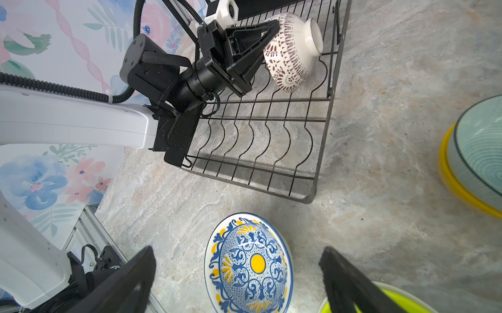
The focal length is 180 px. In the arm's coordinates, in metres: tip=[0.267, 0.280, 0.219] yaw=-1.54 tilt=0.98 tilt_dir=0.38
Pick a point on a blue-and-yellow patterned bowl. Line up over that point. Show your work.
Blue-and-yellow patterned bowl: pixel (250, 265)
Spot straight below the gripper: (304, 248)
Error right in the picture ≈ -0.076 m
Error up in the picture ≈ -0.023 m
Picture right, in the arm's axes = (cos(yaw), sin(yaw)) = (cos(-1.54), sin(-1.54)) = (0.031, -1.000)
Picture up, in the arm's axes = (-sin(yaw), cos(yaw)) = (1.000, 0.031)
Move = error right · picture right + error up · picture up = -0.076 · (0.031, -1.000) + (-0.023) · (1.000, 0.031) = (-0.025, 0.075) m
Target = tip + move = (0.267, 0.280) + (-0.025, 0.075) = (0.242, 0.355) m
Length of the move = √((-0.025)² + 0.075²) = 0.079 m
Lined up before moving (within 0.02 m)? 0.079 ≥ 0.02, so no
